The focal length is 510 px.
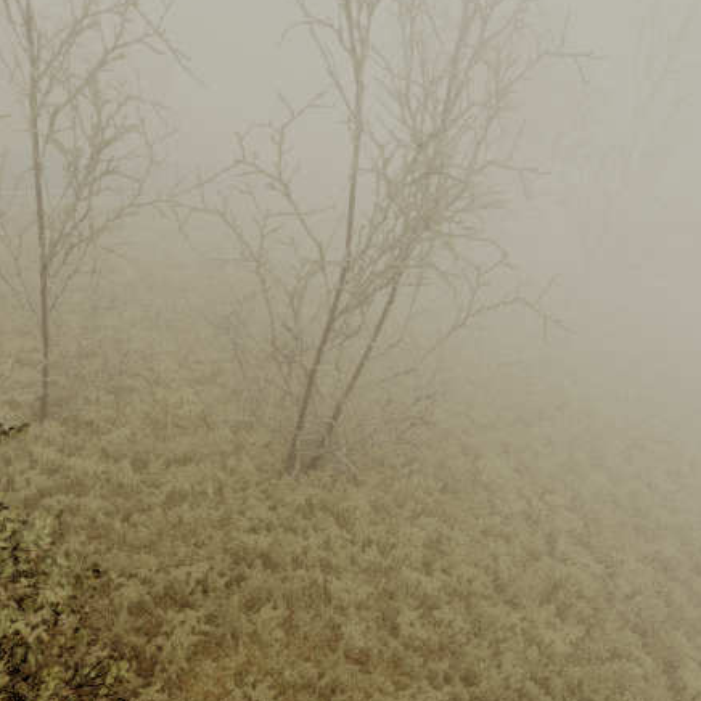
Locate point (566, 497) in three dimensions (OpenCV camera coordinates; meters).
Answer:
(5.03, 3.48, 12.52)

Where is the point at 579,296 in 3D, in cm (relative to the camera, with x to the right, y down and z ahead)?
(1178, -276, 2802)

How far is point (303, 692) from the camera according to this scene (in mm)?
6945

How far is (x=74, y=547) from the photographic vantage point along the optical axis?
7157mm

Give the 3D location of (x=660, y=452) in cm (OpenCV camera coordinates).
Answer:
(883, 297, 1559)

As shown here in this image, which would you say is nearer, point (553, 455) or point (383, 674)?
point (383, 674)

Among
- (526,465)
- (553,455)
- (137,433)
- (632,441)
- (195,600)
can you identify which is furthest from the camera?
(632,441)

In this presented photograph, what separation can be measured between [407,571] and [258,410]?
15.5ft

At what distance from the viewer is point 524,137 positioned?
34270 millimetres

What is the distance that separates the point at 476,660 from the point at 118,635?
5257 millimetres

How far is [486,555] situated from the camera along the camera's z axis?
9.77 meters

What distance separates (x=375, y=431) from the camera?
1024 centimetres

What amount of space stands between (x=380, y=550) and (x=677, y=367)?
62.6 feet

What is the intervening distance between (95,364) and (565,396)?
568 inches

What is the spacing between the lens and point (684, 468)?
15.5 meters

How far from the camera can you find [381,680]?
7397 mm

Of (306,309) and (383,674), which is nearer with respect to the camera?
(383,674)

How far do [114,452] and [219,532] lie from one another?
2981mm

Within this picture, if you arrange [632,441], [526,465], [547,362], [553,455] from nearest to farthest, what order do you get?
[526,465] → [553,455] → [632,441] → [547,362]

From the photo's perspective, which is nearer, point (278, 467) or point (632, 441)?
point (278, 467)
